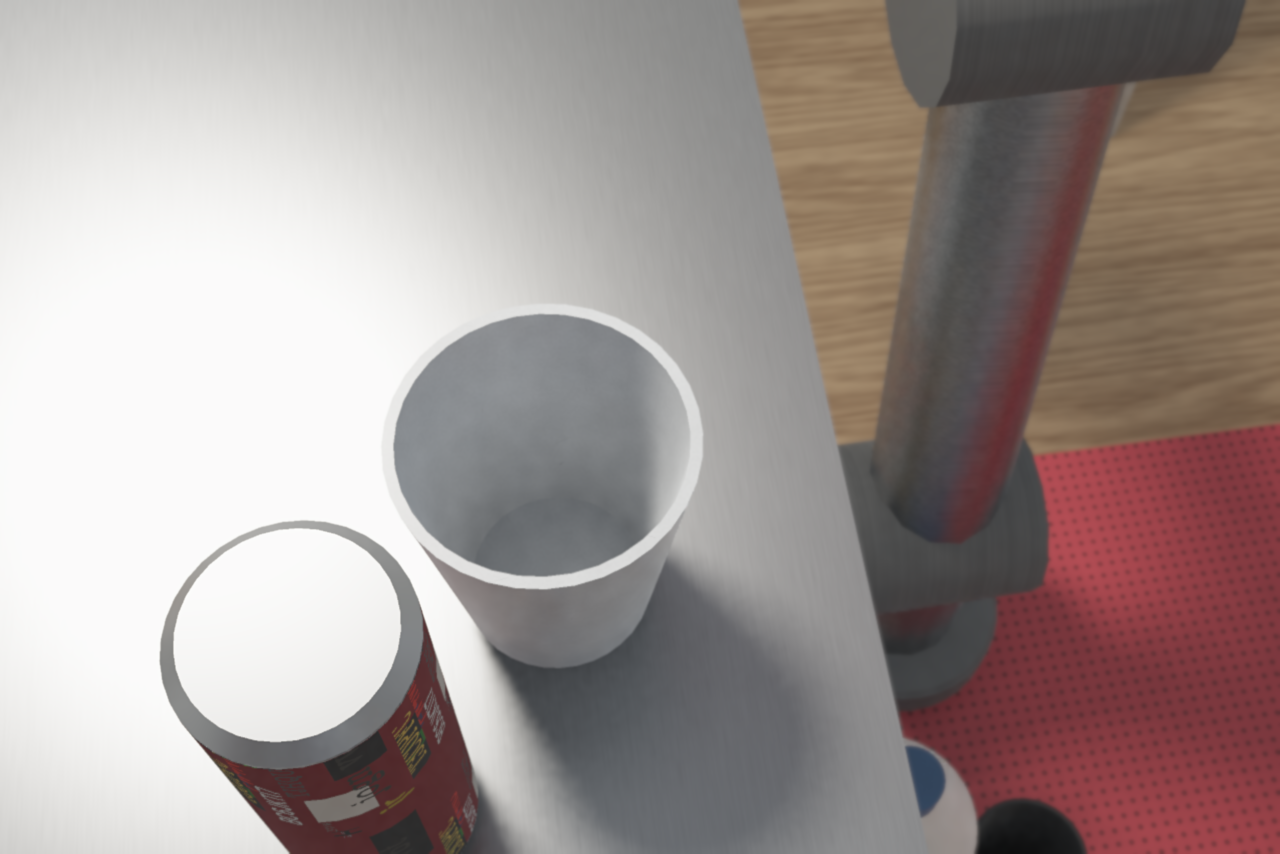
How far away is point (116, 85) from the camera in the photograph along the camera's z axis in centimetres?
55.1

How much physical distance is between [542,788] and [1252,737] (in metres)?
0.748

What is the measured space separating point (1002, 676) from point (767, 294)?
61.8 cm

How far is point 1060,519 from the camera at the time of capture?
3.639 feet

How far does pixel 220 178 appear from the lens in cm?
53.2

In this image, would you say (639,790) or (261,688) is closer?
(261,688)

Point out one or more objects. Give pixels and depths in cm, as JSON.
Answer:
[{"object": "cup", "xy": [545, 474], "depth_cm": 46.0}]

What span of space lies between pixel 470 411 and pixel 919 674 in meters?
0.658

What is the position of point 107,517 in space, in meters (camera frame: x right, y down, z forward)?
(-0.160, 0.027, 0.472)

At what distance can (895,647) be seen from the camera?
1.013 metres

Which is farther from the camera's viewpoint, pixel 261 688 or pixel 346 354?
pixel 346 354

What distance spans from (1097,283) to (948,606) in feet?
3.830

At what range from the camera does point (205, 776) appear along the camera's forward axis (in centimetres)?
43.4

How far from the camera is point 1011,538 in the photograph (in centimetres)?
88.5

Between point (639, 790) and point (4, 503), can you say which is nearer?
point (639, 790)

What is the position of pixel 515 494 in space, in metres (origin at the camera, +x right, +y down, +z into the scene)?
(-0.037, 0.020, 0.464)

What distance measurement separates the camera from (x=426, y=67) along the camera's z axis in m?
0.555

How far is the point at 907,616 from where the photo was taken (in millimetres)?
965
